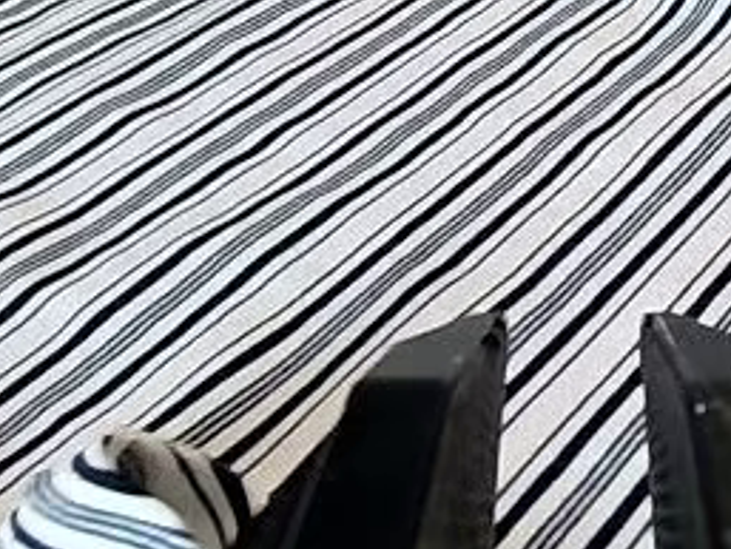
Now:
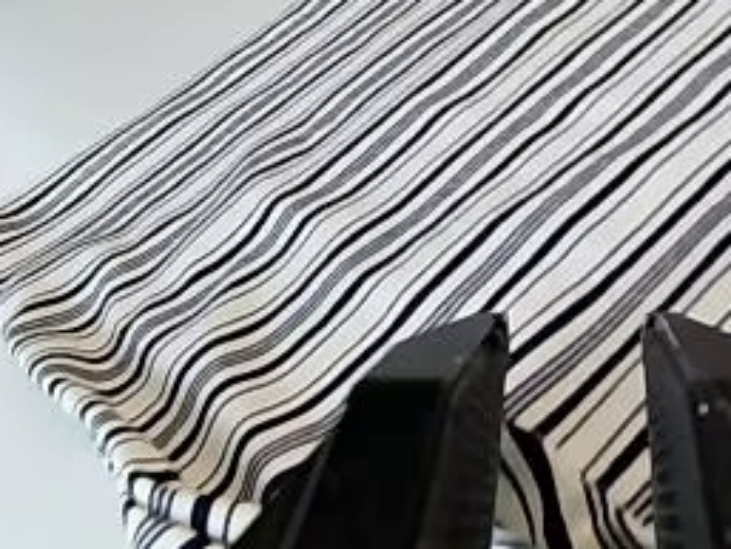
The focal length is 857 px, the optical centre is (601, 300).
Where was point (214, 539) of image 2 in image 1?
out of view
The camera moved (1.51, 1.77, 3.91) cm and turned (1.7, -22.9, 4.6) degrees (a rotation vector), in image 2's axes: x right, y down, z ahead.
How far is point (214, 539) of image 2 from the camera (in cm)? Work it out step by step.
Match in image 1: out of view, so can't triangulate
Depth ≈ 17.5 cm
